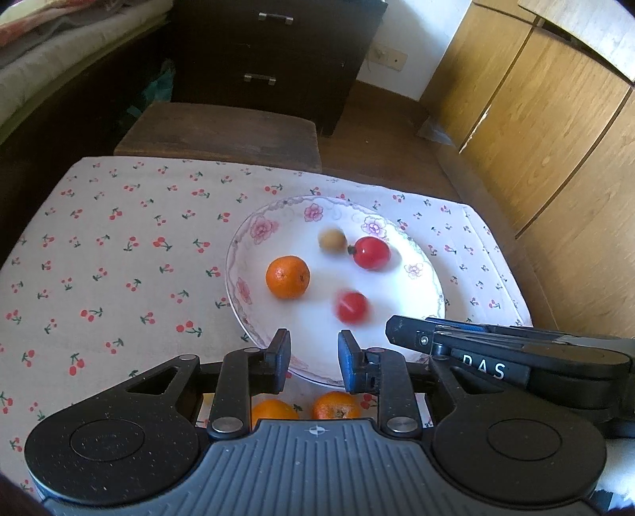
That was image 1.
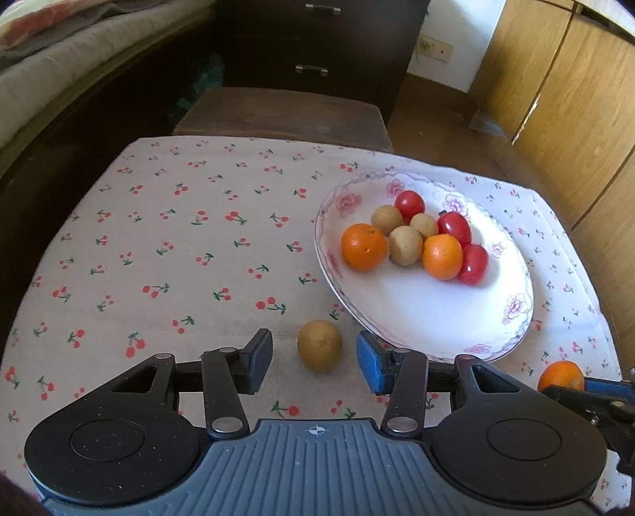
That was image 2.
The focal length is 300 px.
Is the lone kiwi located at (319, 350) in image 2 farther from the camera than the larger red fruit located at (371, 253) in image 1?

No.

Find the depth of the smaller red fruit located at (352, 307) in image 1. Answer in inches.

9.3 inches.

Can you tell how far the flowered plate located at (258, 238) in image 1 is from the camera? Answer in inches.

9.9 inches.

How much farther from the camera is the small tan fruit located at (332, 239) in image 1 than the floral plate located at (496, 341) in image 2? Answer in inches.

3.9 inches.

